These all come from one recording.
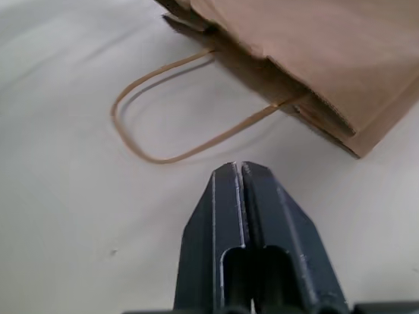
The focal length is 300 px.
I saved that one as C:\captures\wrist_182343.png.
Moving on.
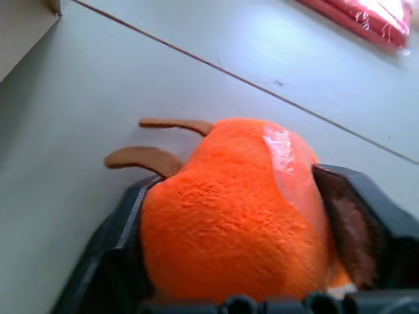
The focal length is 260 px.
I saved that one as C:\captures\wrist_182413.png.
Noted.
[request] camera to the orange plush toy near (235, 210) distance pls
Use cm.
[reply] 6.8 cm
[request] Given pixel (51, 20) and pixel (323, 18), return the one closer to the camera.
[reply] Pixel (51, 20)
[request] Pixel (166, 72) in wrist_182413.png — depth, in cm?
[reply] 15.1 cm
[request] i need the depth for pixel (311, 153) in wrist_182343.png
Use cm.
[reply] 16.4 cm
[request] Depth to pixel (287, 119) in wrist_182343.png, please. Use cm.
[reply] 18.1 cm
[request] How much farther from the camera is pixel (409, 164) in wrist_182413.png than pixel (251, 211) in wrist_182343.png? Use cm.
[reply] 11.4 cm
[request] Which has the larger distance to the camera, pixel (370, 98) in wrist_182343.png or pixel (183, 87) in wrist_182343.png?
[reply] Pixel (183, 87) in wrist_182343.png
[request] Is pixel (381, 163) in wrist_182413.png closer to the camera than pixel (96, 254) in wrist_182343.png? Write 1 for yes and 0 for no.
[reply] 0
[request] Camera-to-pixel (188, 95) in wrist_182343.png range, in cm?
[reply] 20.5 cm
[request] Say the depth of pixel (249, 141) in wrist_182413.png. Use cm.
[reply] 8.9 cm
